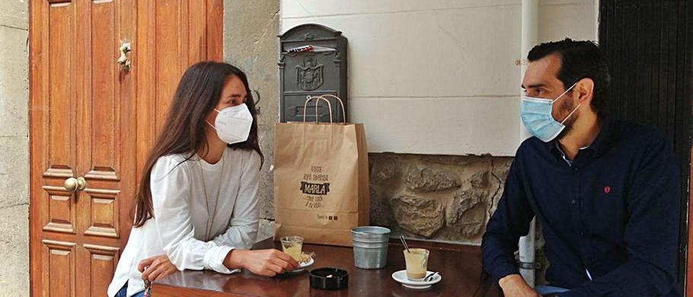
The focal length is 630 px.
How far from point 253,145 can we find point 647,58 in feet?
4.30

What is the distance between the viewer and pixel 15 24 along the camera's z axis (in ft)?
9.62

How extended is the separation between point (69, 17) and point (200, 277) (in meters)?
1.73

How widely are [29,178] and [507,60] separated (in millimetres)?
2283

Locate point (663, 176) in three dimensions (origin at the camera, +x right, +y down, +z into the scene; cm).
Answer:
(82, 7, 163)

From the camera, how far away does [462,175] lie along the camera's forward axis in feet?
7.34

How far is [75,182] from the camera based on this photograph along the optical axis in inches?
113

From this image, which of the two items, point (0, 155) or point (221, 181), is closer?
point (221, 181)

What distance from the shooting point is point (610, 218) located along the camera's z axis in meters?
1.70

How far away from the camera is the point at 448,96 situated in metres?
2.20

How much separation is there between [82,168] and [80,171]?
0.06 ft

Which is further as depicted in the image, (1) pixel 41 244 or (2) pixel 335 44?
(1) pixel 41 244

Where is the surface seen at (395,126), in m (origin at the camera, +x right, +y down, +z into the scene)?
(0.18, -0.08, 2.27)

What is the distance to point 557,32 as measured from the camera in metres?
2.06

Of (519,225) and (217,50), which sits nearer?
(519,225)

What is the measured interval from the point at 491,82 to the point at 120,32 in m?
1.64

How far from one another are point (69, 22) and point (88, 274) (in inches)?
45.4

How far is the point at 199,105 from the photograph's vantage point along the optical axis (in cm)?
200

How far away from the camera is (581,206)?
1.75 meters

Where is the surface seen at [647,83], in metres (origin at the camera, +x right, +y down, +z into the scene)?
(0.93, -0.20, 1.95)

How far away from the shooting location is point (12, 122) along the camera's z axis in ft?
9.64

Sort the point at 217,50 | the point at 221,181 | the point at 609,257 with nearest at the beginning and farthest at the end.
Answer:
the point at 609,257 < the point at 221,181 < the point at 217,50

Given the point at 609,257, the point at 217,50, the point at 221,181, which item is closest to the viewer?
the point at 609,257
